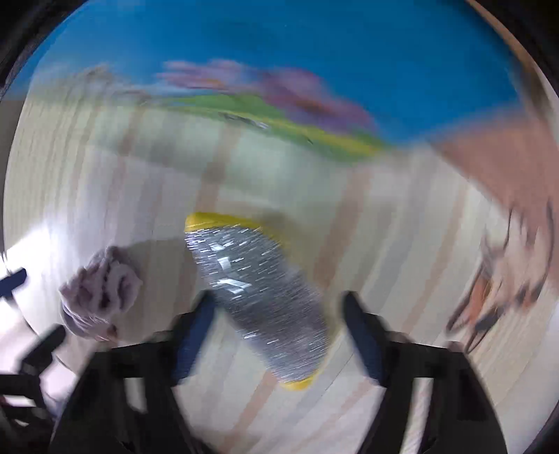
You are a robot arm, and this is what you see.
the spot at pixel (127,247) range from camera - 11 centimeters
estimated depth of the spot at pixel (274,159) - 10 centimeters
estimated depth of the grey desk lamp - grey desk lamp not found
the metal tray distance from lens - metal tray not found
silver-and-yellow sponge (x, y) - (259,300)
